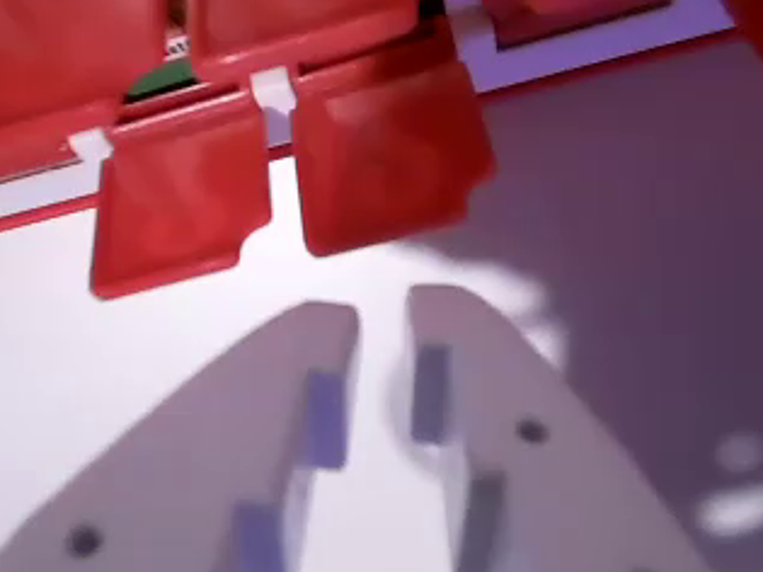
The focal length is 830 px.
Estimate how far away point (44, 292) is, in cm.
16.3
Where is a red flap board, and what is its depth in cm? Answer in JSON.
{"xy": [391, 141], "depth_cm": 11.9}
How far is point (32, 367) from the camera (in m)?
0.168
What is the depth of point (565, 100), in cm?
14.2
